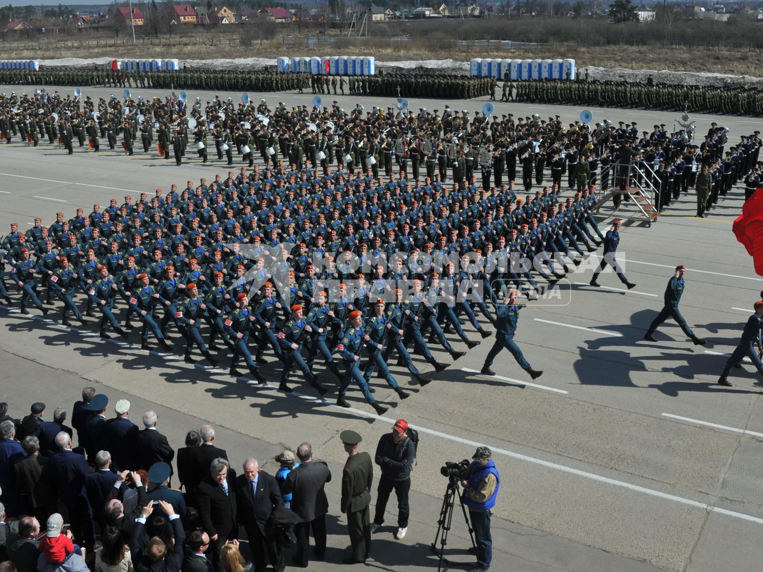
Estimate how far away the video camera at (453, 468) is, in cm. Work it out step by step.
Endpoints: (440, 469), (470, 469)
Physical size ≈ 27.9 cm
Apparent size = 470 − 440 = 30 px
Focal length ≈ 740 px
Depth = focal length × physical size ÷ apparent size = 740 × 27.9 ÷ 30 = 688.2 cm
